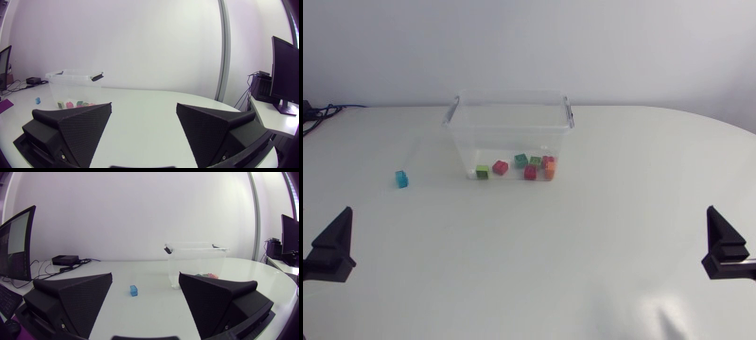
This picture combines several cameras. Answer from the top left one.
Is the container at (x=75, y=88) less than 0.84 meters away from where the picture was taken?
Yes
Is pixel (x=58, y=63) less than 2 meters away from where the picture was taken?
Yes
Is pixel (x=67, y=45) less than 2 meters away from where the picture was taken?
Yes
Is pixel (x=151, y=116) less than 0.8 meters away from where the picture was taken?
Yes
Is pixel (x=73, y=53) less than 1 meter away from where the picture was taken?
Yes
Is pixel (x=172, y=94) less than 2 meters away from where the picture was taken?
Yes
